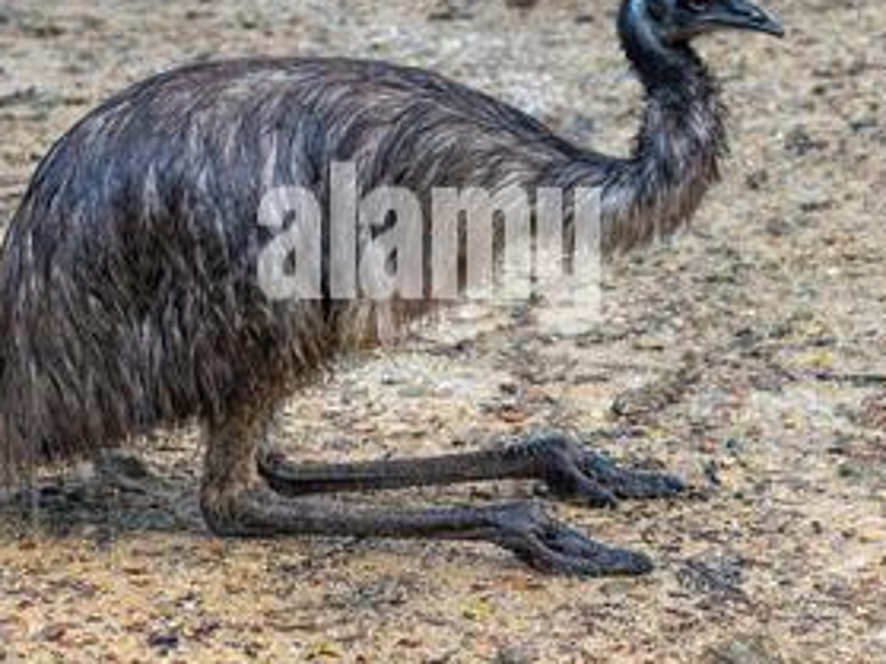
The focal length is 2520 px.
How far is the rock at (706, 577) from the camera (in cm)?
473.8
